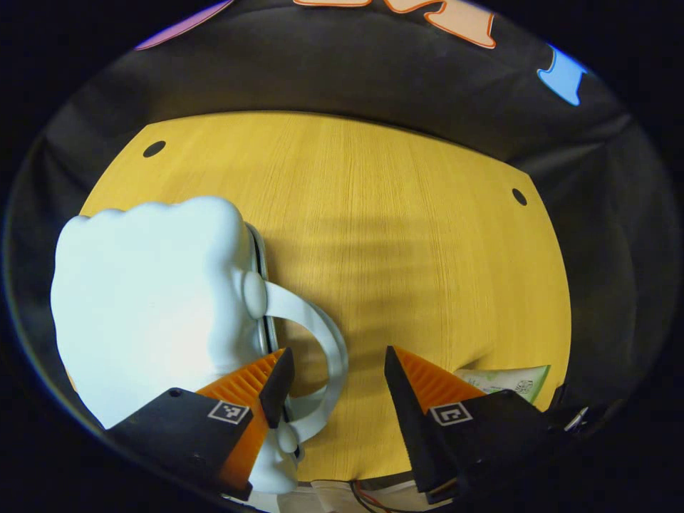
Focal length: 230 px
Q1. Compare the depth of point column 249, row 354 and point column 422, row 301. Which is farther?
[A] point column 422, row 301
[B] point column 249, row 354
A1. A

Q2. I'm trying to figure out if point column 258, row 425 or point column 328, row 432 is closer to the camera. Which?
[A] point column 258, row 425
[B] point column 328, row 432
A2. A

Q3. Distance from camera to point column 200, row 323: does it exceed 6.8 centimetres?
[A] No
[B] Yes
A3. B

